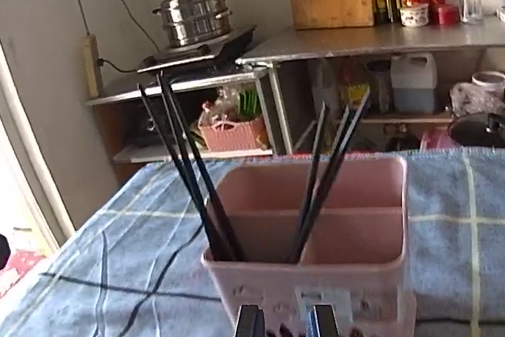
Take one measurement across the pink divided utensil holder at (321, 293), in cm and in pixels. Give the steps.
True span ≈ 14.3 cm
Edge pixels: (208, 272), (408, 262)
Span in pixels = √((408 - 208)² + (272 - 262)²) = 200 px
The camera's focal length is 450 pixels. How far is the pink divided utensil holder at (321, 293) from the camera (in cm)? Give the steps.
Depth = focal length · true span / span in pixels = 450 · 14.3 / 200 = 32.2 cm
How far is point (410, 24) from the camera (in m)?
1.39
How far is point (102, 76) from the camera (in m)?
1.63
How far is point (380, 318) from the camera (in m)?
0.31
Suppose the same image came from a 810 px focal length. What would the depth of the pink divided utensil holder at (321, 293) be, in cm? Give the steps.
Depth = focal length · true span / span in pixels = 810 · 14.3 / 200 = 57.9 cm
